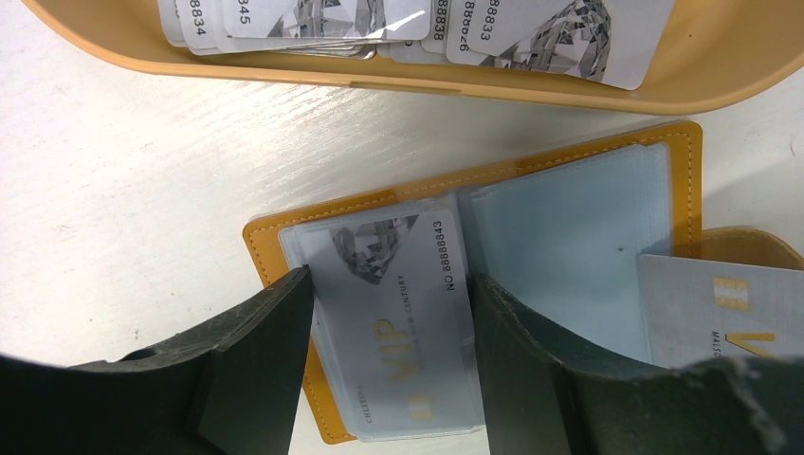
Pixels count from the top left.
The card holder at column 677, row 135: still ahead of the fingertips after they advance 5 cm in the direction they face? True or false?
false

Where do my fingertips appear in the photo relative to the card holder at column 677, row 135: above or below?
In the photo, the fingertips are below the card holder at column 677, row 135.

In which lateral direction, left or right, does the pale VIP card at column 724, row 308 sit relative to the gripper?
That's right.

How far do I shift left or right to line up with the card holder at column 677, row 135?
About 9.3 cm right.

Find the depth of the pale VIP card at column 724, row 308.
Depth: 13.0 cm.

